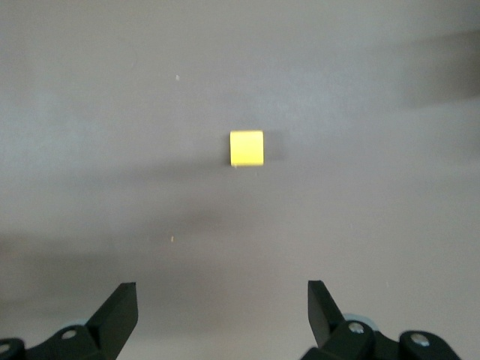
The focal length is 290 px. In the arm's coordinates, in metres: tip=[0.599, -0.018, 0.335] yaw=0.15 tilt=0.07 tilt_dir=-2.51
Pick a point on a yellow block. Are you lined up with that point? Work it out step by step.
Yellow block: at (247, 148)
Going straight down, the gripper lands at: (245, 187)
Offset right in the picture ≈ 0.004 m
Offset up in the picture ≈ 0.068 m
Picture right, in the arm's axes = (cos(yaw), sin(yaw)) = (cos(0.15), sin(0.15)) = (0.989, 0.149)
Picture up, in the arm's axes = (-sin(yaw), cos(yaw)) = (-0.149, 0.989)
Move = offset right · picture right + offset up · picture up = 0.004 · (0.989, 0.149) + 0.068 · (-0.149, 0.989) = (-0.006, 0.068) m
Goal = tip + move = (0.599, -0.018) + (-0.006, 0.068) = (0.593, 0.050) m
Distance to move = √((-0.006)² + 0.068²) = 0.068 m
Lined up (within 0.02 m)? 0.068 ≥ 0.02, so no
